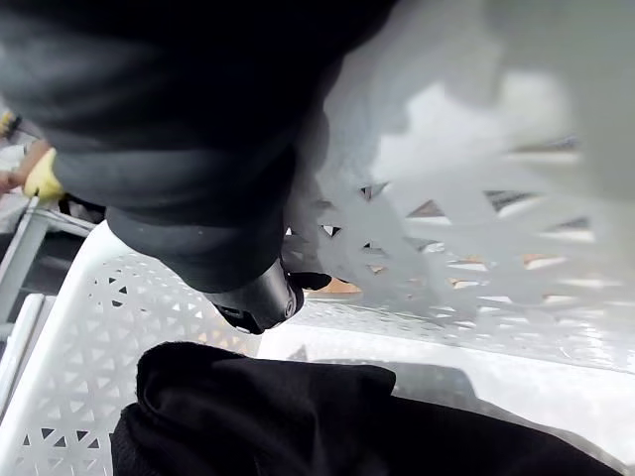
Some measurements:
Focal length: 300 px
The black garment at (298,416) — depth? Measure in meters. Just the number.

0.133

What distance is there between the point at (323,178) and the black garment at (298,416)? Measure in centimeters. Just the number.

11.0

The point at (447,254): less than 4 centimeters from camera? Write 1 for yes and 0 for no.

0

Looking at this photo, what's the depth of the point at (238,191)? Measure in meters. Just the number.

0.058

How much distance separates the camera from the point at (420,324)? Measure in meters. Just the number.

0.177

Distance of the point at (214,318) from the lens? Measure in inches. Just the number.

10.2

